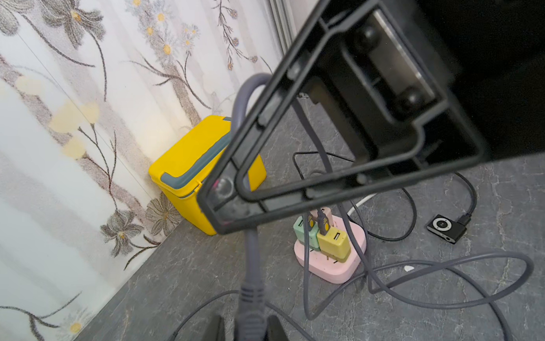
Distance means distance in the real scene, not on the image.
the spot at pixel 25,201 ↔ the spot at pixel 62,2 distance: 34.1 centimeters
farther from viewpoint the spot at pixel 532,59 vs the spot at pixel 25,201: The spot at pixel 25,201
the spot at pixel 310,251 camera range: 44.2 centimeters
the spot at pixel 164,124 distance to camera: 62.1 centimeters
farther one between the spot at pixel 472,123 and the spot at pixel 54,86: The spot at pixel 54,86
the spot at pixel 62,2 z distance from camera: 43.6 centimeters
